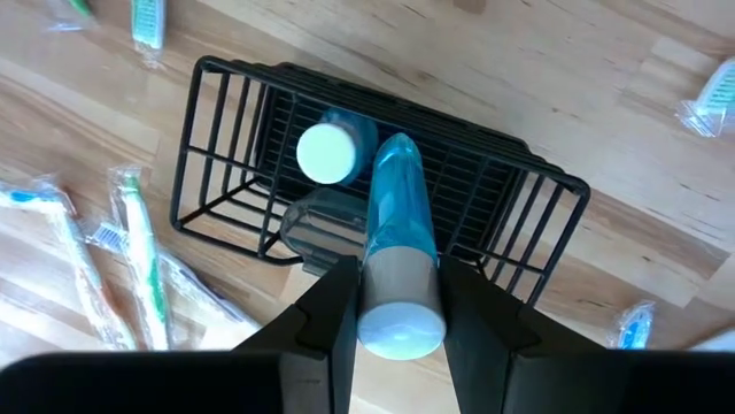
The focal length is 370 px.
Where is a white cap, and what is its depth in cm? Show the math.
Position in the image: (325, 150)
Edge pixels: (296, 153), (356, 153)
Size in pixels = 356 - 296 = 60 px
True size: about 2.2 cm
Distance = focal length * true size / size in pixels = 370 * 2.2 / 60 = 13.6 cm
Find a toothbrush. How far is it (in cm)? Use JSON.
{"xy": [49, 201], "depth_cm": 25.9}
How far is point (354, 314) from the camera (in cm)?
6.9
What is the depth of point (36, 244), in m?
0.29
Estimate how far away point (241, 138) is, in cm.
24.2
